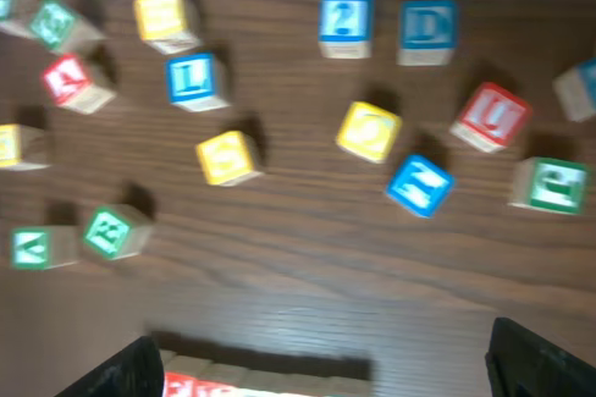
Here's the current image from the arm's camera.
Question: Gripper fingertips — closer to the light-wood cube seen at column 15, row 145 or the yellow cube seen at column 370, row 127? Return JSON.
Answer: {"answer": "yellow cube"}

